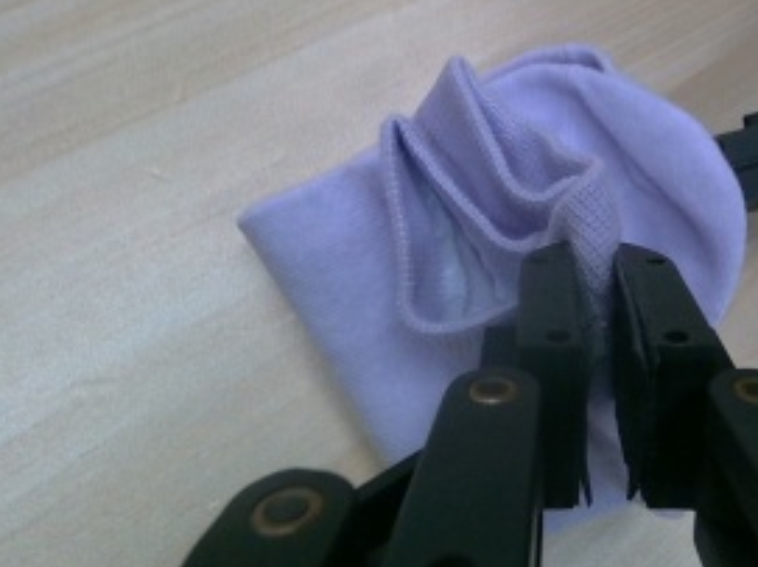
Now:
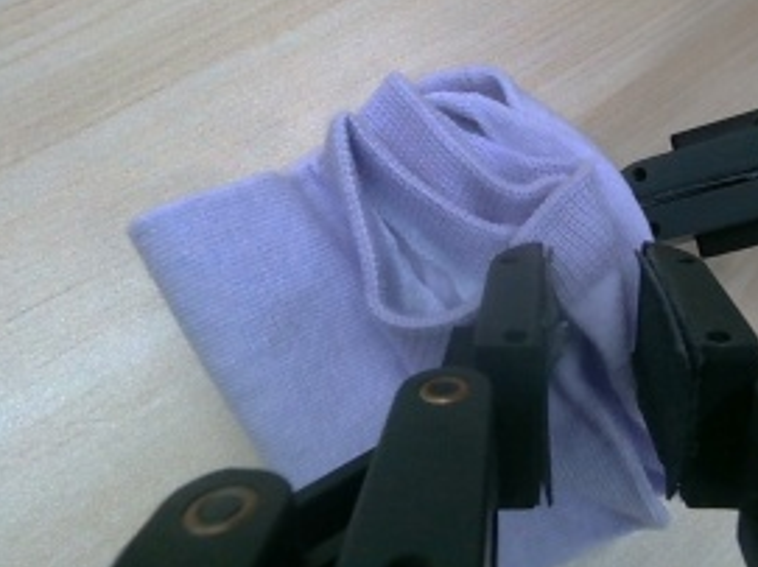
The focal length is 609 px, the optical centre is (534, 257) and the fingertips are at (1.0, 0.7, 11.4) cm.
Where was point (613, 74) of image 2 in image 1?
[687, 61]
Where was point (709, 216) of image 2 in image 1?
out of view
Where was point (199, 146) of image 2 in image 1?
[333, 98]
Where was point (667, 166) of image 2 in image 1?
[741, 140]
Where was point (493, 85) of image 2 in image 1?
[590, 61]
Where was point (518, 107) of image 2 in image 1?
[617, 79]
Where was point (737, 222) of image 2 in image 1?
out of view
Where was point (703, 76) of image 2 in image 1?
out of view
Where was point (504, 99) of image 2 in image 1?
[603, 71]
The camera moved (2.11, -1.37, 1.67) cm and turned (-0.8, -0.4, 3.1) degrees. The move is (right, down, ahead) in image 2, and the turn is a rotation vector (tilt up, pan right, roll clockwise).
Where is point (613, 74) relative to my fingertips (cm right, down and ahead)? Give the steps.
Same point in image 1: (687, 61)
Lens distortion: small
Without the rotation = (687, 61) rotated by (0.8, 0.4, -3.1) degrees = (681, 43)
Shift in x = 681 - 613 = 68 px
Pixels from centre = 681 - 534 = 147 px
Depth = (focal length · move right - pixels from centre · move ahead) / shift = (609 · 2.11 - 147 · 1.67) / 68 = (1284.99 - 245.49) / 68 = 1039.5 / 68 = 15.3 cm
Right of the camera = (x - centre x) · depth / focal length = (613 - 534) · 15.3 / 609 = 2.0 cm
Down from the camera = (y - centre y) · depth / focal length = (74 - 257) · 15.3 / 609 = -4.6 cm
Offset = (right, down, depth) - fingertips = (2.0, -4.6, 15.3) - (1.0, 0.7, 11.4) = (1.0, -5.3, 3.9) cm
Between the fingers? no
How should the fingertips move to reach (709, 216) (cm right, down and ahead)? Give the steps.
Same point in image 1: out of view, so can't triangulate
Depth by eye ≈ 12.3 cm
Right of the camera = (x - centre x) · depth / focal length = (709 - 534) · 12.3 / 609 = 3.5 cm
Down from the camera = (y - centre y) · depth / focal length = (216 - 257) · 12.3 / 609 = -0.8 cm
Offset = (right, down, depth) - fingertips = (3.5, -0.8, 12.3) - (1.0, 0.7, 11.4) = (2.5, -1.5, 0.9) cm
Between the fingers? maybe
